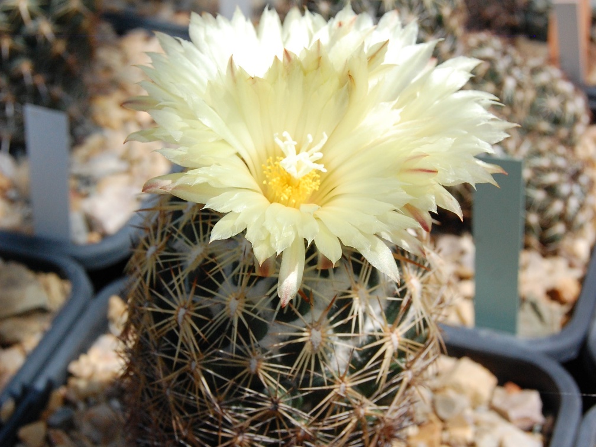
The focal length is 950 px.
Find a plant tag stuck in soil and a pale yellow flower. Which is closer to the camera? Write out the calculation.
Plant tag stuck in soil: pixel (498, 246), depth ≈ 20.3 cm
Pale yellow flower: pixel (317, 132), depth ≈ 15.5 cm
Depths: 15.5 < 20.3
Closer to the camera: pale yellow flower
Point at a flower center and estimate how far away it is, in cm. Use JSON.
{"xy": [293, 171], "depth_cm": 15.0}
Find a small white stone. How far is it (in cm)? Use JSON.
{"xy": [470, 381], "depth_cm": 20.6}
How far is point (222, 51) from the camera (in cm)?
15.5
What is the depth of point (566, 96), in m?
0.28
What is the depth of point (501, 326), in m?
0.21
